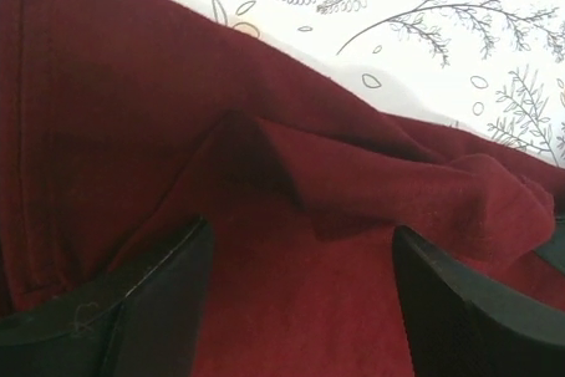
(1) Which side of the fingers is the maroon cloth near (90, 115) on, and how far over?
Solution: left 1.9 inches
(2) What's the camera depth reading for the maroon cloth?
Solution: 4.4 inches
